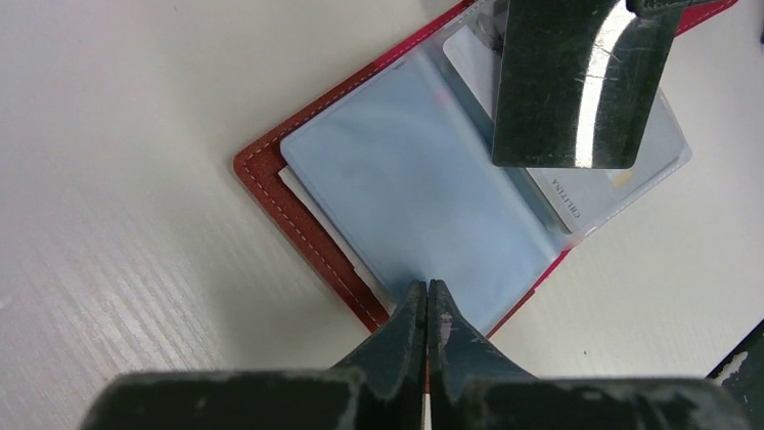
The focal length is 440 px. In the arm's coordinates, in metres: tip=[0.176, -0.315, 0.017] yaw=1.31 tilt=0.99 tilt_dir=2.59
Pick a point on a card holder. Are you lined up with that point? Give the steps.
Card holder: pixel (259, 162)
Going straight down, the gripper lands at: (417, 289)
Error right in the picture: about -0.053 m
Error up in the picture: about 0.041 m
Picture right, in the arm's axes = (cos(yaw), sin(yaw)) = (cos(1.31), sin(1.31)) = (0.258, 0.966)
Picture up, in the arm's axes = (-sin(yaw), cos(yaw)) = (-0.966, 0.258)
Move = error right * picture right + error up * picture up = -0.053 * (0.258, 0.966) + 0.041 * (-0.966, 0.258) = (-0.053, -0.041) m
Goal = tip + move = (0.176, -0.315) + (-0.053, -0.041) = (0.123, -0.356) m
Length of the move = sqrt((-0.053)^2 + (-0.041)^2) = 0.067 m
Lined up (within 0.02 m)? 0.067 >= 0.02, so no
